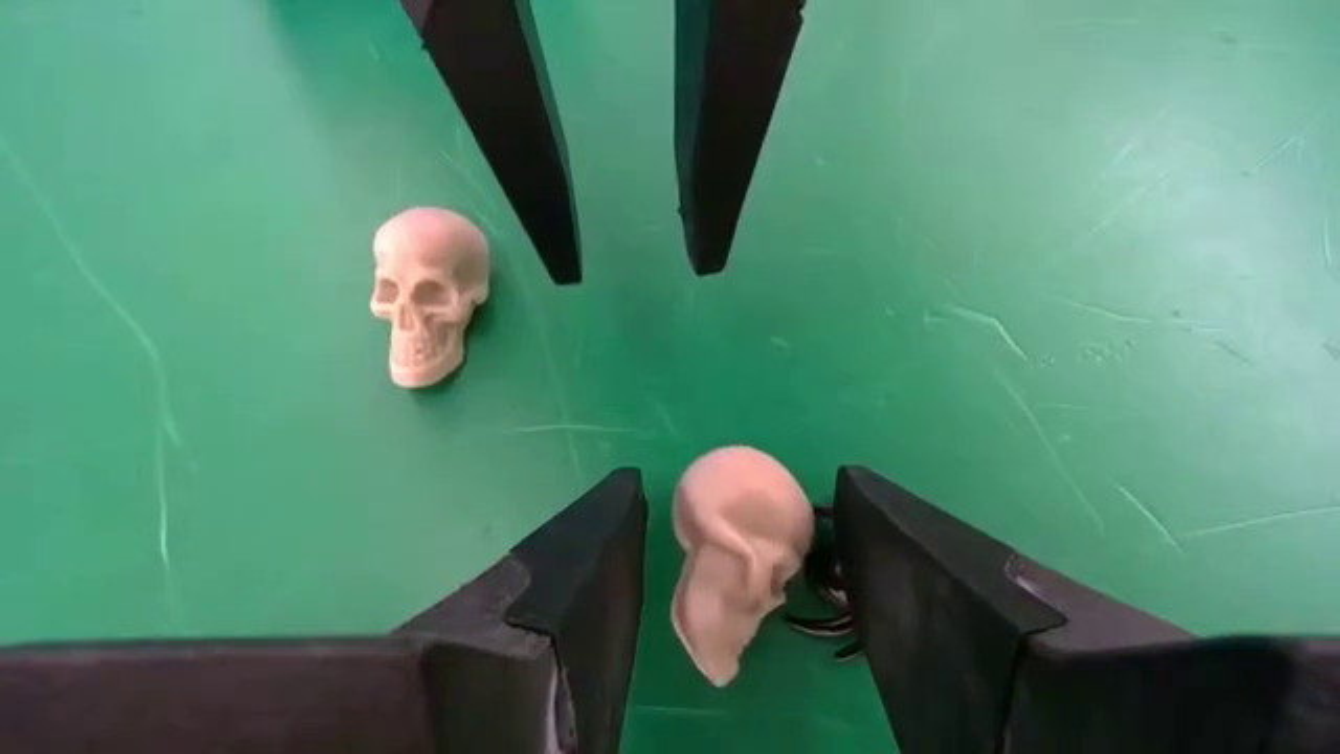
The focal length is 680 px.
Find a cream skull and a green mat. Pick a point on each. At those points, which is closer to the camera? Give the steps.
Cream skull: pixel (735, 556), depth ≈ 10.3 cm
Green mat: pixel (1089, 250), depth ≈ 12.9 cm
Compare the depths: 10.3 < 12.9
Closer: cream skull
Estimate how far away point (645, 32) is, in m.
0.161
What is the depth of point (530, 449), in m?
0.121
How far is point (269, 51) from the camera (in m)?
0.166
